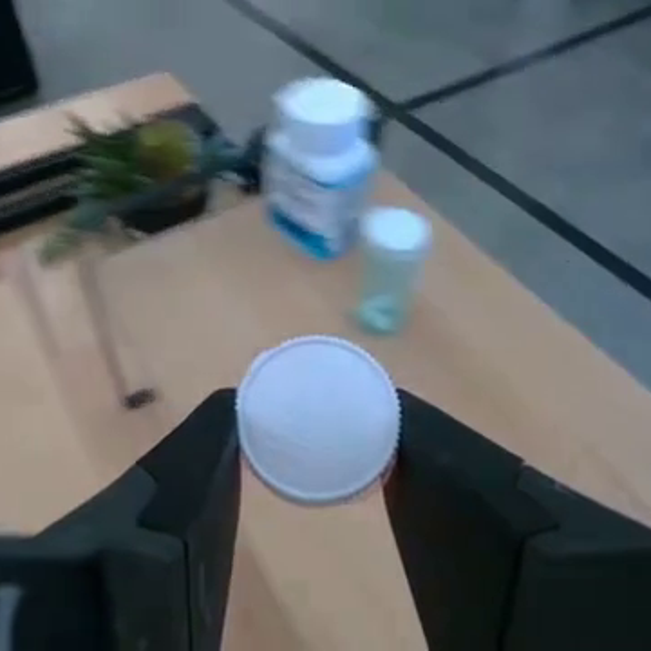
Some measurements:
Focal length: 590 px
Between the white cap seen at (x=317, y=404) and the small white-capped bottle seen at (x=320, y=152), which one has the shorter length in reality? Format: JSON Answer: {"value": "white cap"}
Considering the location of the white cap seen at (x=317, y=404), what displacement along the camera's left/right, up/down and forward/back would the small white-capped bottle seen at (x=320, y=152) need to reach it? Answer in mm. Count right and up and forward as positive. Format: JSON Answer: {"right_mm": -23, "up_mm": -93, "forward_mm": -186}
